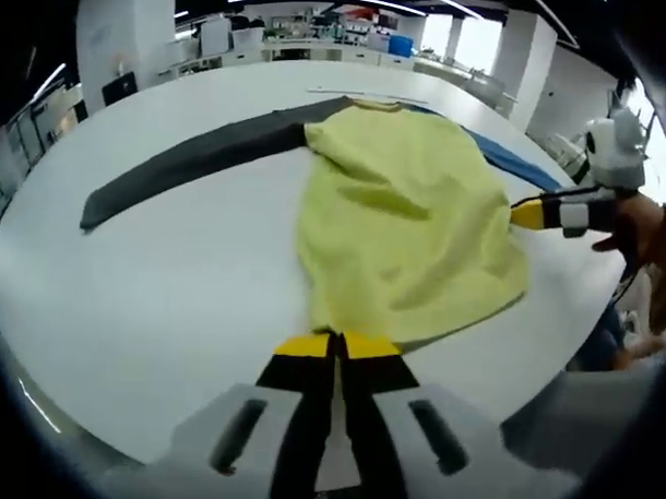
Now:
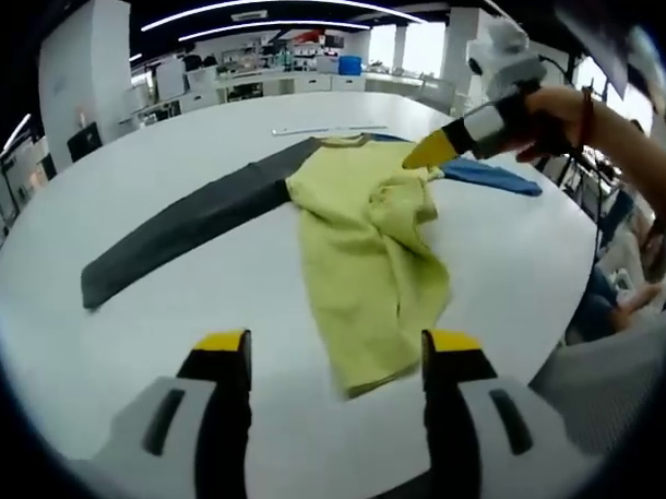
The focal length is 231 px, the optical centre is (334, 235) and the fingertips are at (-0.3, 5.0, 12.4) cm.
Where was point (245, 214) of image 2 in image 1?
[256, 153]
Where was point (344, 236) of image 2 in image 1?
[357, 186]
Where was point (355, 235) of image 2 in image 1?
[369, 187]
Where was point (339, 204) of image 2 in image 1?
[359, 156]
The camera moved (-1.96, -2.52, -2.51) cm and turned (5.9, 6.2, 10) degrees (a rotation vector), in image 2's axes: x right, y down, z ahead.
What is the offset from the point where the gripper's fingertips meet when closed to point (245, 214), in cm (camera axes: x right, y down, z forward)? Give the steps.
In image 1: (256, 153)
Lens distortion: too large to triangulate
Depth by eye ≈ 26.1 cm
Right of the camera ≈ -10.7 cm
Down from the camera ≈ -2.6 cm
From the fingertips = (right, down, depth) - fingertips = (-10.7, -2.6, 26.1) - (-0.3, 5.0, 12.4) = (-10.4, -7.6, 13.7) cm
Between the fingers? no
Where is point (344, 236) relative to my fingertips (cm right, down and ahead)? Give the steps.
In image 1: (357, 186)
Lens distortion: small
Corrected for the turn = (357, 186) rotated by (-5.9, -6.2, -10) degrees = (325, 209)
Parallax in y = 209 - 236 = -27 px
Pixels from centre = 209 - 235 = -26 px
Depth = (focal length × move down - pixels from centre × move ahead) / parallax = (231 × (-2.52) - (-26) × (-2.51)) / (-27) = (-582.12 - 65.26) / (-27) = -647.38 / (-27) = 24.0 cm
Right of the camera = (x - centre x) × depth / focal length = (344 - 334) × 24.0 / 231 = 1.0 cm
Down from the camera = (y - centre y) × depth / focal length = (236 - 235) × 24.0 / 231 = 0.1 cm
From the fingertips = (right, down, depth) - fingertips = (1.0, 0.1, 24.0) - (-0.3, 5.0, 12.4) = (1.3, -4.9, 11.6) cm
Between the fingers? no
